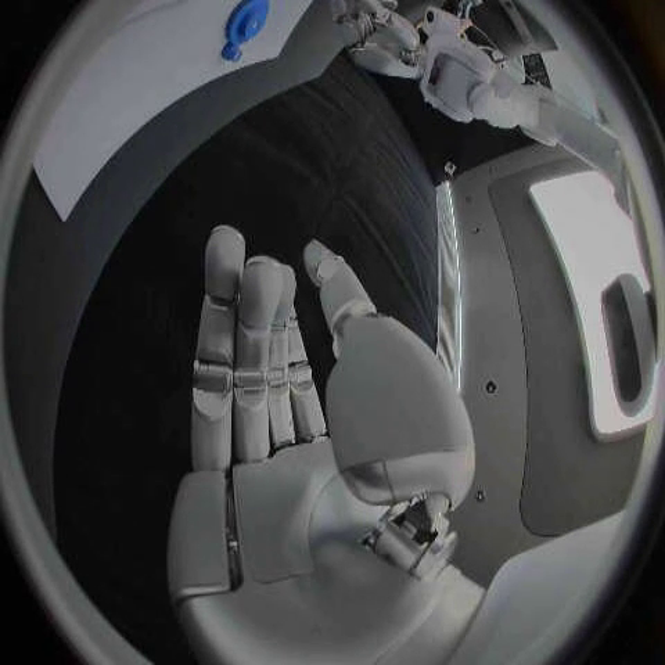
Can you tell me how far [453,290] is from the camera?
1.828 metres

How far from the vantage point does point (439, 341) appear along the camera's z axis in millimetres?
1711
